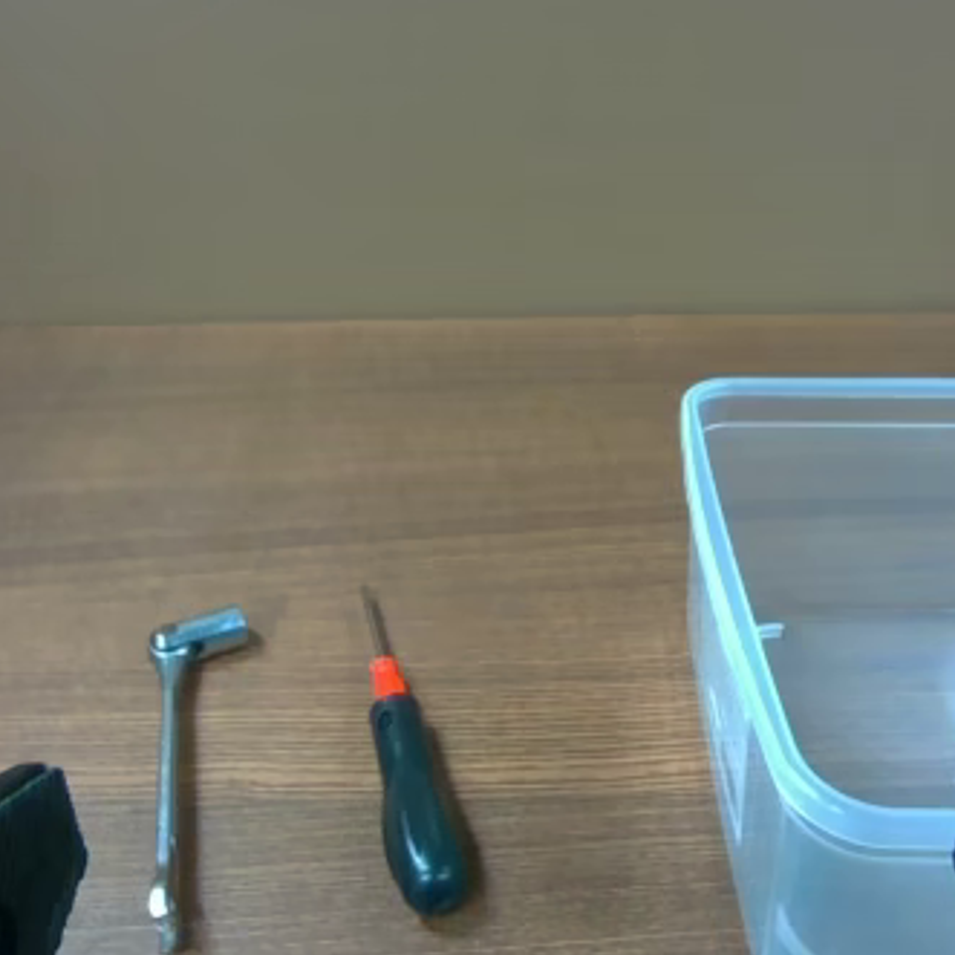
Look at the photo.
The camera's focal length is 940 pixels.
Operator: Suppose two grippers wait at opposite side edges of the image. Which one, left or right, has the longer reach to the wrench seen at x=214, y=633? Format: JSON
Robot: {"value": "right"}
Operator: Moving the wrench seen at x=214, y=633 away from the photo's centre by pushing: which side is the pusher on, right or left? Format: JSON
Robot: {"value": "right"}
